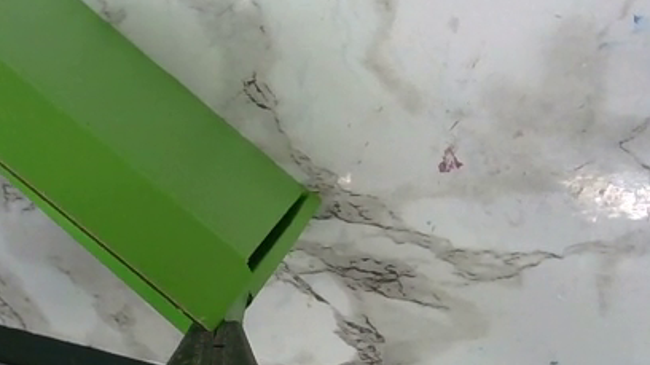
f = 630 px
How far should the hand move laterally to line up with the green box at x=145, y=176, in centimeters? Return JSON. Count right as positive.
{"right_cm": -1.8}
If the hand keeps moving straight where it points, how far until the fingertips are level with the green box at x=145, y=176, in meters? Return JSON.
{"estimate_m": 0.037}
